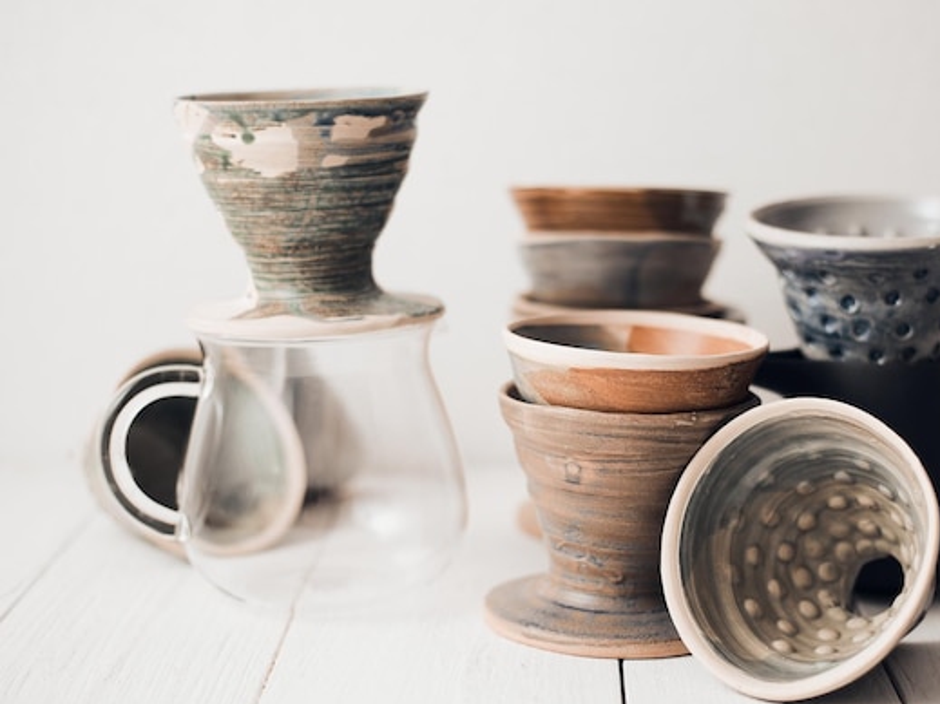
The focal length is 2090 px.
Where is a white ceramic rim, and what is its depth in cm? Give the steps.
Location: (901, 612)
Opposite edges: (767, 699), (824, 399)
Apparent size = sqrt((824 - 767)**2 + (699 - 399)**2) = 305 px
Physical size ~ 12.4 cm
Distance = focal length * physical size / apparent size = 2090 * 12.4 / 305 = 85.0 cm
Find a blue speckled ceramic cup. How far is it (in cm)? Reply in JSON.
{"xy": [875, 270], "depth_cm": 90.0}
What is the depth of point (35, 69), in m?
1.127
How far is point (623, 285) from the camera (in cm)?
100.3
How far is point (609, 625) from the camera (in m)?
0.891
